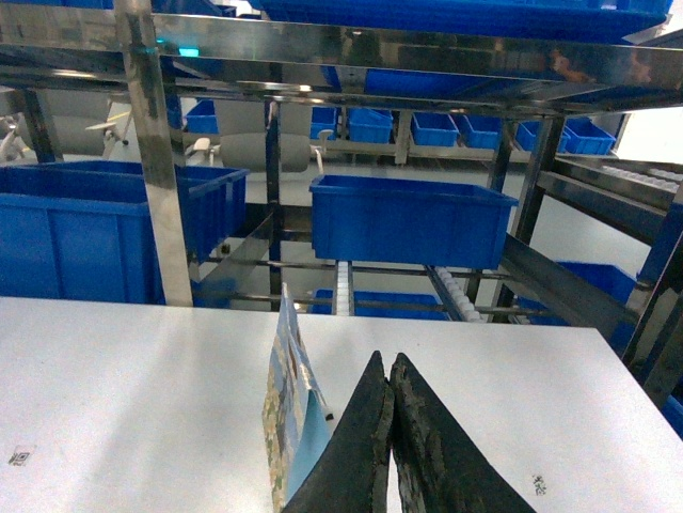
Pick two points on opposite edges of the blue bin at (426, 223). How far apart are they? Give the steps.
Physical size ≈ 44.0 cm
Endpoints: (313, 216), (506, 228)
Size in the image = sqrt((506 - 313)^2 + (228 - 216)^2) = 193 px
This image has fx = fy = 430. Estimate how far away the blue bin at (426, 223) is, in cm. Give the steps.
Depth = focal length * physical size / size in the image = 430 * 44.0 / 193 = 98.0 cm
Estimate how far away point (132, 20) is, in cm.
42.1
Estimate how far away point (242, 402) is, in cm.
44.4
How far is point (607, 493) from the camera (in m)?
0.38
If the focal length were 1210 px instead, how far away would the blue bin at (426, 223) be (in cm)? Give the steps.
Depth = focal length * physical size / size in the image = 1210 * 44.0 / 193 = 275.9 cm
